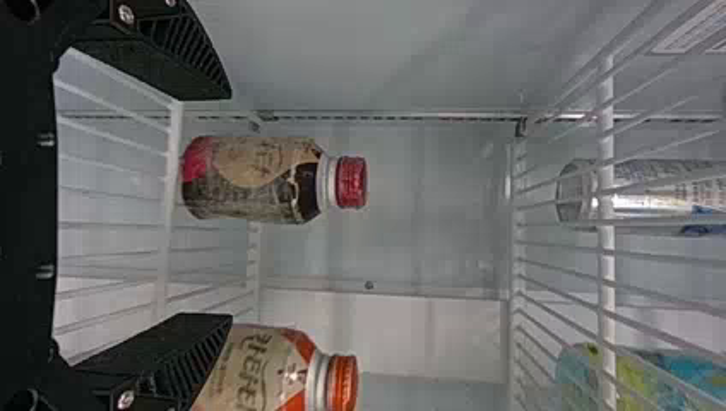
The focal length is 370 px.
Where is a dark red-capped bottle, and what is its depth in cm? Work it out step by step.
Location: (252, 178)
Opposite edges: (180, 176), (366, 183)
Size in pixels = √((366 - 180)² + (183 - 176)²) = 186 px
Actual size ≈ 12.9 cm
Distance = focal length × actual size / size in pixels = 370 × 12.9 / 186 = 25.7 cm
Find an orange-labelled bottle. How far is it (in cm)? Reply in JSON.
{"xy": [261, 370], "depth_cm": 24.1}
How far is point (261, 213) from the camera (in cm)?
25.5
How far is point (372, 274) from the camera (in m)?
0.42
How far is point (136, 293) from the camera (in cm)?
41.5
